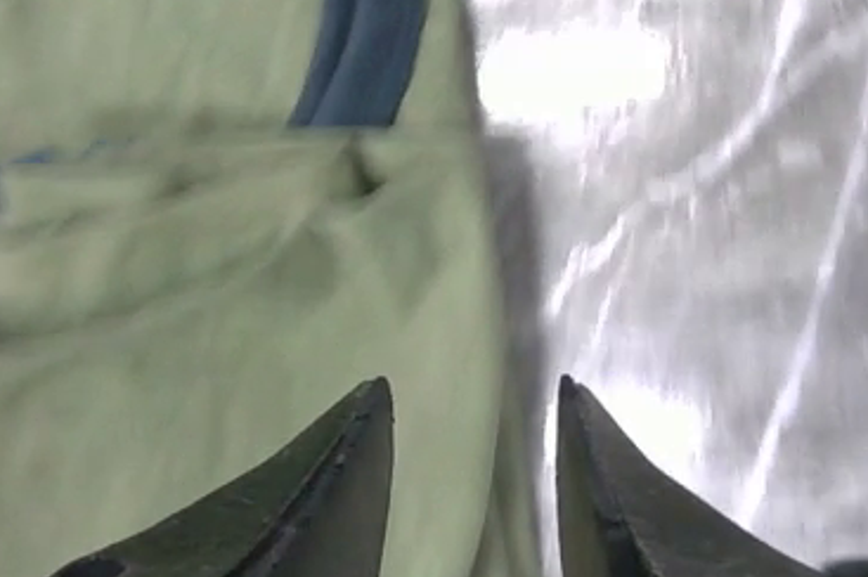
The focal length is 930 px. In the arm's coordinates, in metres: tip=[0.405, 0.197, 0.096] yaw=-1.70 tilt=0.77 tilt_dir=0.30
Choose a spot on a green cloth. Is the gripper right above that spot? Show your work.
Green cloth: pixel (29, 377)
Spot straight below the gripper: (609, 309)
Error right in the picture ~ -0.142 m
Error up in the picture ~ -0.020 m
Picture right, in the arm's axes = (cos(yaw), sin(yaw)) = (cos(-1.70), sin(-1.70)) = (-0.129, -0.992)
Picture up, in the arm's axes = (-sin(yaw), cos(yaw)) = (0.992, -0.129)
Move = error right * picture right + error up * picture up = -0.142 * (-0.129, -0.992) + (-0.020) * (0.992, -0.129) = (-0.002, 0.143) m
New position = tip + move = (0.405, 0.197) + (-0.002, 0.143) = (0.403, 0.340) m
Distance to move = sqrt((-0.002)**2 + 0.143**2) = 0.143 m
Lined up (within 0.02 m)? 0.143 >= 0.02, so no
